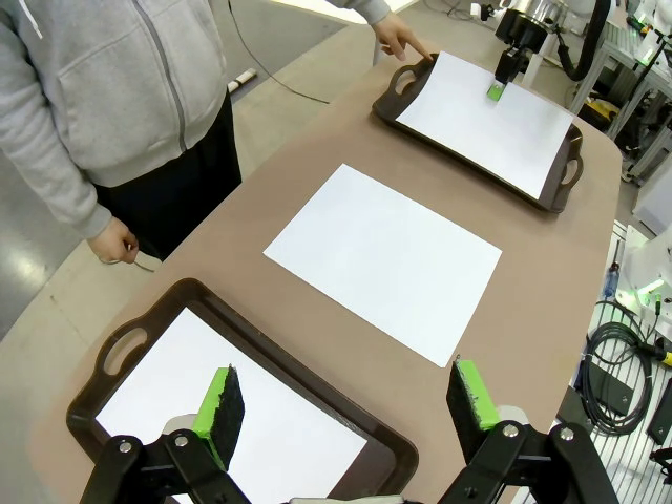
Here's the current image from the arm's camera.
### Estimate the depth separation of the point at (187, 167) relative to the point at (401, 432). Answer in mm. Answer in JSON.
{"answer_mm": 178}

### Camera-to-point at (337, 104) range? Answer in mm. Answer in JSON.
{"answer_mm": 698}

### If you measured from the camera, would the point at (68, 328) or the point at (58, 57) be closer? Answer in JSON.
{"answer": "point at (58, 57)"}

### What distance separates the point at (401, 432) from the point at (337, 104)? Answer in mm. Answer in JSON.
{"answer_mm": 595}

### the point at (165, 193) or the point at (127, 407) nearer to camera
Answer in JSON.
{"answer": "point at (127, 407)"}

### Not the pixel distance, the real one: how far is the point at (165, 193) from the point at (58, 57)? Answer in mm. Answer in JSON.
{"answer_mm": 326}

